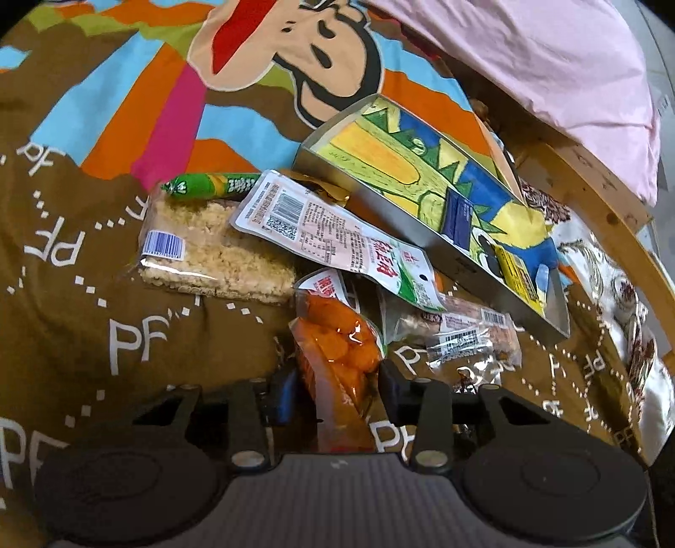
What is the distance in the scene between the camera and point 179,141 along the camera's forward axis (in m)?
0.199

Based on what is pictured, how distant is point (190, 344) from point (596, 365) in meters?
0.407

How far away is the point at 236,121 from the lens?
24.5 cm

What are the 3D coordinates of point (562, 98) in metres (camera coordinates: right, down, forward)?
(0.507, -0.449, 0.473)

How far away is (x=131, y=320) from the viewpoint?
0.108 m

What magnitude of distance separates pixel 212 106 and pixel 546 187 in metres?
0.704

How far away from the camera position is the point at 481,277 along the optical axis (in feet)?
0.882

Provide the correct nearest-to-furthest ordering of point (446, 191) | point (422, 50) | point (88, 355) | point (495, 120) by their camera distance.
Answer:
point (88, 355)
point (446, 191)
point (422, 50)
point (495, 120)

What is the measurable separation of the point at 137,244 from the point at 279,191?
11.5 cm

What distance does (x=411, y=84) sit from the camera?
42.0cm

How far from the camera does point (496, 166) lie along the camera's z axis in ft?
1.536

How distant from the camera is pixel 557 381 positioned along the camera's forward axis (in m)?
0.255

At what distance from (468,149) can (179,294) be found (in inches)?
19.28

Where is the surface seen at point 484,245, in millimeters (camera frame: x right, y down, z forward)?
(177, -60, 354)

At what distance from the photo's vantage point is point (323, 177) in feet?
0.836

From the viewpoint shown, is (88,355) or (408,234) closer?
(88,355)

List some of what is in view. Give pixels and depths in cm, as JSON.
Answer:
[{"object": "tray", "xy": [422, 236], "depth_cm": 26.4}, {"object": "orange snack packet", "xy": [338, 358], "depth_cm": 13.6}, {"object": "brown printed bedspread", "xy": [85, 329], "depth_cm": 9.2}]

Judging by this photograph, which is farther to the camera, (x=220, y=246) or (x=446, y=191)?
(x=446, y=191)
